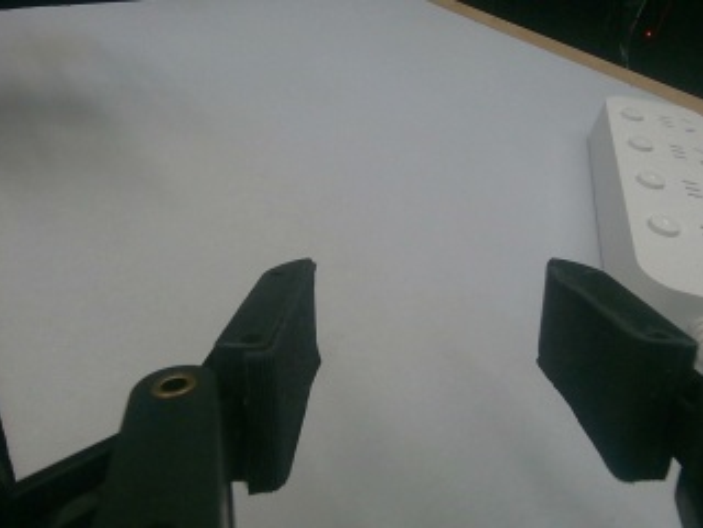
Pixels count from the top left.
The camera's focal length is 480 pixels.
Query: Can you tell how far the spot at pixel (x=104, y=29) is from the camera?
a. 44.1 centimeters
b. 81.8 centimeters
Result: a
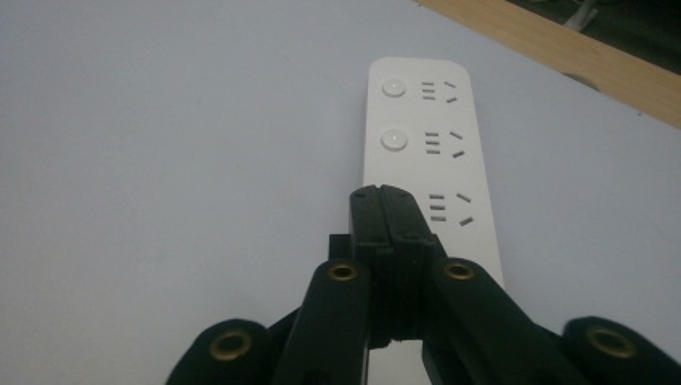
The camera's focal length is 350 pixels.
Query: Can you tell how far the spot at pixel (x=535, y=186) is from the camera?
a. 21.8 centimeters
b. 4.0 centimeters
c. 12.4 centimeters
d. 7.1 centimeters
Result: a
